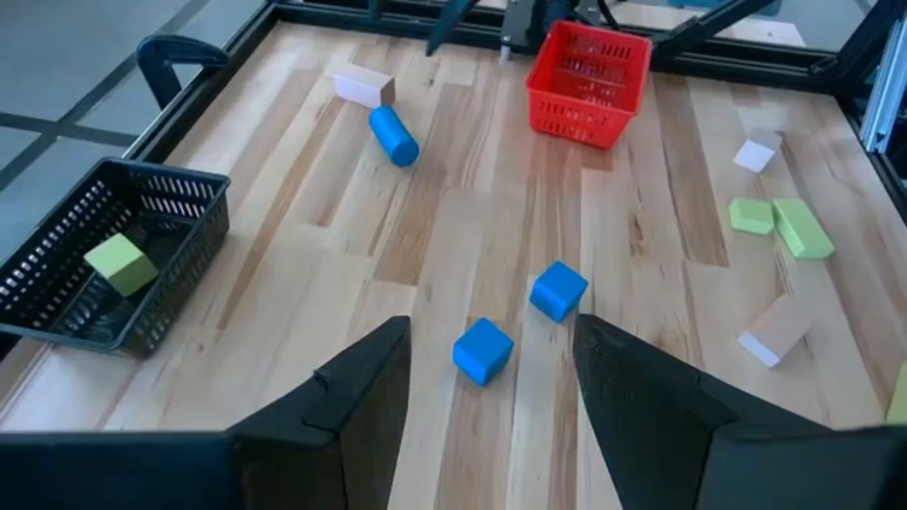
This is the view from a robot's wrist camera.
Determine if the end effector, advanced 10 cm along its pointing direction, would still be short of the light green cube at (115,257). (Y/N)
Y
How far are the gripper fingertips from the blue cube at (483,347)? Roughly is fine.
21 cm
Distance from the jaw tips to the green block at (808,241) along the approach axis? Roughly is fine.
29 cm
How far would my fingertips travel in a straight line to get to the black bin at (159,203)? Roughly is fine.
40 cm
Compared with the jaws, is the green block at (808,241) on the left or the right?
Right
Give the horizontal offset in the image from the fingertips to the light green cube at (115,257). Roughly is fine.
27 cm left
